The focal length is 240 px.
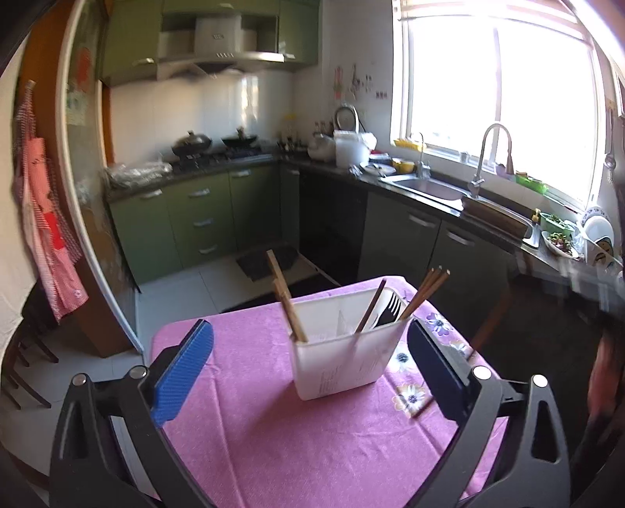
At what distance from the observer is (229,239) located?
178.6 cm

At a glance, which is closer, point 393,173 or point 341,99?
point 393,173

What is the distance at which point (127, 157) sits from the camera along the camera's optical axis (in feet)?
4.593

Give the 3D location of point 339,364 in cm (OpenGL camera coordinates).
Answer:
(3.6, -13.0, -26.8)

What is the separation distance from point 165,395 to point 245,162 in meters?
1.711

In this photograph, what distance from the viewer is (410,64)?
3.868 ft

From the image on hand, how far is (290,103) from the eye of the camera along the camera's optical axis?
2.048 meters

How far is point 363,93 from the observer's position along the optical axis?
1486 millimetres

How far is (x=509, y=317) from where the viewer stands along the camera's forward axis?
64.9cm

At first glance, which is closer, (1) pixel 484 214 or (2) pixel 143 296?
(1) pixel 484 214

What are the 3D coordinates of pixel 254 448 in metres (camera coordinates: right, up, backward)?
(-0.074, -0.261, -0.243)

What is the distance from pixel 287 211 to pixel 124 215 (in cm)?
121.2

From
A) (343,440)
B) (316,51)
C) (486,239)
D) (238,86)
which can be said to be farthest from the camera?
(238,86)

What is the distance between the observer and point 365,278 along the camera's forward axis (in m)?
1.341

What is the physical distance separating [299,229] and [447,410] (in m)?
1.731

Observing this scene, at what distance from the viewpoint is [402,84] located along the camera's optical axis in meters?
1.284

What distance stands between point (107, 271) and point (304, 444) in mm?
1285

